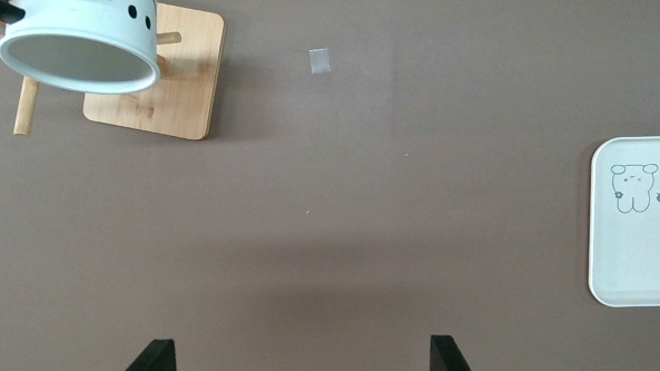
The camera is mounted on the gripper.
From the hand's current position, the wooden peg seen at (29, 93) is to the left.
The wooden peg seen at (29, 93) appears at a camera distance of 31.9 cm.
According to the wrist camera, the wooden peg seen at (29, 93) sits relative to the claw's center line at 11.6 cm up.
